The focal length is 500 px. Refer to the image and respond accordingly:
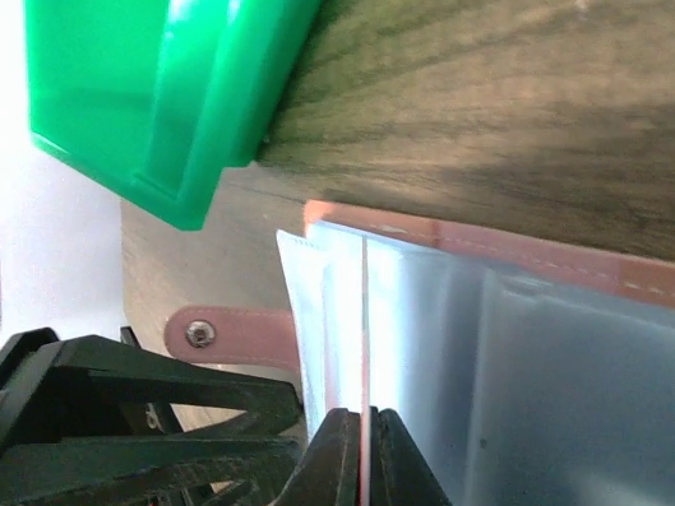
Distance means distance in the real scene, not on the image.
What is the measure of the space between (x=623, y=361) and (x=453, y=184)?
4.9 cm

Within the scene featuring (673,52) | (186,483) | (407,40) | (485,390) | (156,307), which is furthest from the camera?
(156,307)

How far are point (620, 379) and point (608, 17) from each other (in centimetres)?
5.4

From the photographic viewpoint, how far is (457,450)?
102mm

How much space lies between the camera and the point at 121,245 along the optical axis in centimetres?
62.1

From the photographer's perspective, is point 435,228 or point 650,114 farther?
point 435,228

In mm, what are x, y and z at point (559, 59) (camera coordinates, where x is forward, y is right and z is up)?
(81, 37, 32)

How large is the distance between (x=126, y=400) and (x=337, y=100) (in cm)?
11.8

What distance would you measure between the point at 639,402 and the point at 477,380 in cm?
3.2

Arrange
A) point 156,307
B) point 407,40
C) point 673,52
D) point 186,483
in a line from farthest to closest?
point 156,307 → point 186,483 → point 407,40 → point 673,52

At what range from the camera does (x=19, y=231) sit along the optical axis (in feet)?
2.057

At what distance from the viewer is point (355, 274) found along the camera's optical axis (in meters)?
0.133

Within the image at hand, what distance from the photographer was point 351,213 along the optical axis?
141 mm

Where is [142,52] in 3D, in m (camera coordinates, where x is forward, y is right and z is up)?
(0.214, -0.083, 0.085)

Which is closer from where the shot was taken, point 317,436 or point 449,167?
point 317,436

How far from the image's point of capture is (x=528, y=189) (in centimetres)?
8.8

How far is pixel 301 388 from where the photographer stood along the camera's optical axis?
6.82 inches

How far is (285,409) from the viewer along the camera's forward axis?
171 millimetres

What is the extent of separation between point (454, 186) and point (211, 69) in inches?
2.96

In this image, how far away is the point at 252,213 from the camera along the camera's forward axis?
0.703 ft

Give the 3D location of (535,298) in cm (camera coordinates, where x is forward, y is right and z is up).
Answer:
(8.4, 3.4, -0.8)

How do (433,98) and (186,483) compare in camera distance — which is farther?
(186,483)
